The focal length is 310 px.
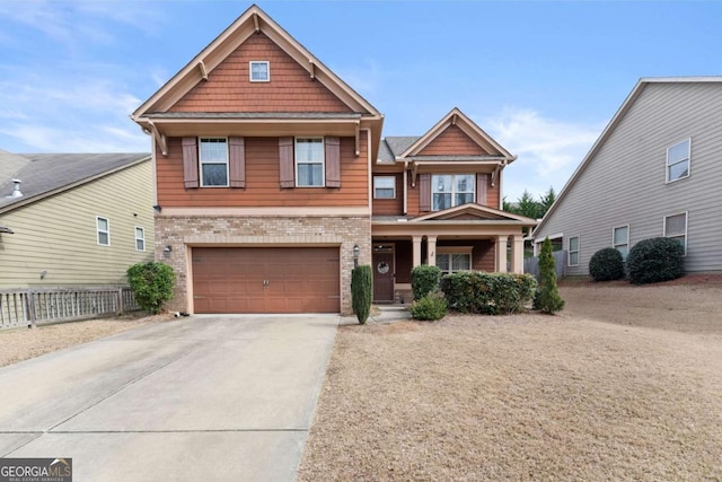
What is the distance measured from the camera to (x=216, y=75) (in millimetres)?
9602

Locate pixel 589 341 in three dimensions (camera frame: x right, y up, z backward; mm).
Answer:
(4384, -1927, -6023)

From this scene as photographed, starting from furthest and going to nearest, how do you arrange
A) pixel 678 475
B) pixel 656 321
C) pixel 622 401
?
pixel 656 321 > pixel 622 401 > pixel 678 475

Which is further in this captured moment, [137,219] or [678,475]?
[137,219]

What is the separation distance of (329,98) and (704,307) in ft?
39.6

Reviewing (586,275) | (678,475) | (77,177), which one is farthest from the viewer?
(586,275)

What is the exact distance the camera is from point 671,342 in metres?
5.92

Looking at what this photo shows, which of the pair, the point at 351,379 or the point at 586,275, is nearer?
the point at 351,379

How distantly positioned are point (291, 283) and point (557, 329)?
7.10 metres

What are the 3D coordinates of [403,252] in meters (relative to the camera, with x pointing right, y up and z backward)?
(1.75, -0.47, -12.98)

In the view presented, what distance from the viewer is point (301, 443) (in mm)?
2822

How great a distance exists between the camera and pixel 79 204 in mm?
11477

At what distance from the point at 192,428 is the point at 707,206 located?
16649mm

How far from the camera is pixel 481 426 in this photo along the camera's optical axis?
2975mm

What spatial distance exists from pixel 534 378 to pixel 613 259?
13811 millimetres

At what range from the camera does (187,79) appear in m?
9.46

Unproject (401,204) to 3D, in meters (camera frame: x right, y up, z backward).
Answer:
(1.65, 1.49, -12.92)

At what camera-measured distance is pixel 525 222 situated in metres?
10.6

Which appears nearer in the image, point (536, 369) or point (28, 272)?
point (536, 369)

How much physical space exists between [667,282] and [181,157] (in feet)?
57.5

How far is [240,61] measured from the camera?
380 inches

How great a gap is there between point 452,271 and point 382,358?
8.78 metres

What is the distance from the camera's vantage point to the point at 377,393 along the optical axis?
12.3 feet
